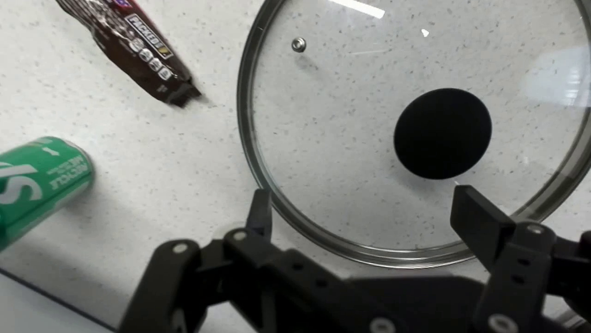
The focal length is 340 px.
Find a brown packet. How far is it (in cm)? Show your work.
Location: (138, 55)
Opposite edges: (112, 62), (153, 23)
Span in the image = sqrt((153 - 112)^2 + (62 - 23)^2) = 57 px
Physical span ≈ 4.0 cm
Distance = focal length * physical span / span in the image = 340 * 4.0 / 57 = 23.9 cm
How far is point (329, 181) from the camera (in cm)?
29.3
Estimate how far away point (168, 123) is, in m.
0.28
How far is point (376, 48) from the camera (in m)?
0.25
